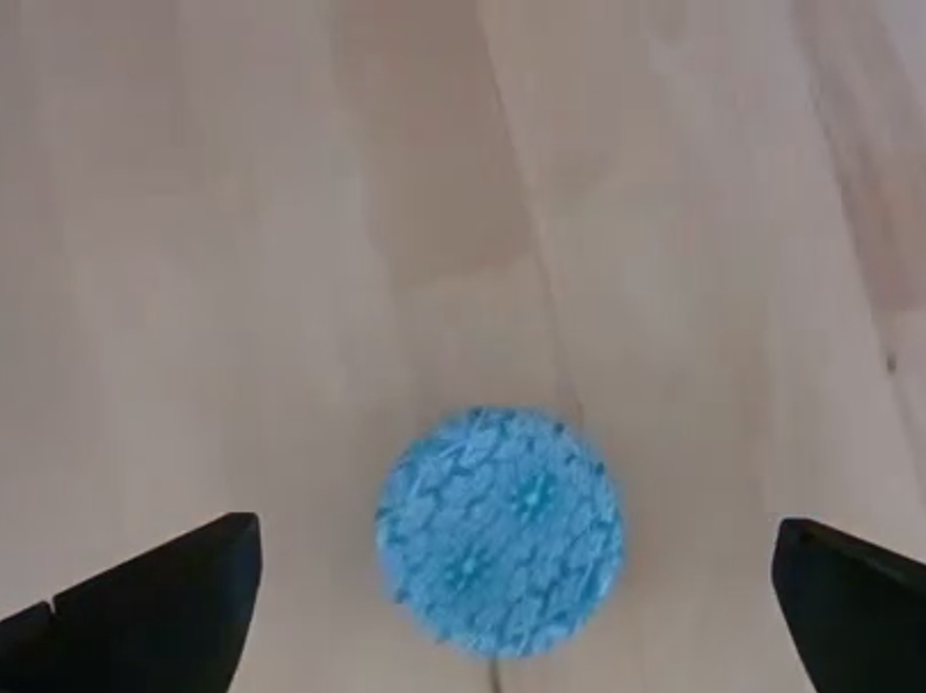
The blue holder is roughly 61 mm across.
